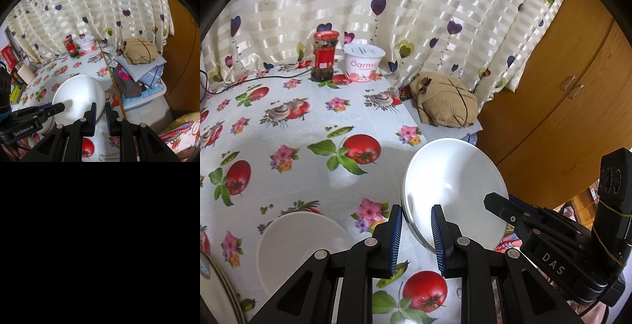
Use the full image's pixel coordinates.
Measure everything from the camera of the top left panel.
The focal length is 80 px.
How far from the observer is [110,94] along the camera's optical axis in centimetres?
24.2

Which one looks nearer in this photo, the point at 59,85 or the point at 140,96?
the point at 59,85

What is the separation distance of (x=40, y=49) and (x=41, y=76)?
0.24 m

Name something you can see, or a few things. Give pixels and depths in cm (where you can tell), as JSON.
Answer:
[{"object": "plastic bin", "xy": [143, 102], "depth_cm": 51.3}, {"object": "binder clip", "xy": [103, 158]}]

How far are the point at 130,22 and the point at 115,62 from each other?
387 mm

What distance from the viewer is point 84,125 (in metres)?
0.07

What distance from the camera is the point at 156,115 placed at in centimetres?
68.0

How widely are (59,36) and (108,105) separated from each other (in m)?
0.63

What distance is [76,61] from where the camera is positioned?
437mm

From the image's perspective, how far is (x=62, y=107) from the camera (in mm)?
133

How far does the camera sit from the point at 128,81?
55.6 cm

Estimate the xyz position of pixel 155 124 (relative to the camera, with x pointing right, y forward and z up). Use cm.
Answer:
(64.5, 62.5, -46.2)

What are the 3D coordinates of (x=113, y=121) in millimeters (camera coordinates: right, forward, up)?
(16, 77, -41)

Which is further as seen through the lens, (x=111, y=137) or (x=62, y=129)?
(x=111, y=137)

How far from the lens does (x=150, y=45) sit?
16.26 inches

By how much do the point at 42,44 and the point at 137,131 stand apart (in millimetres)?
706

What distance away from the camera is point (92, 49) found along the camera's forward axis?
17.59 inches
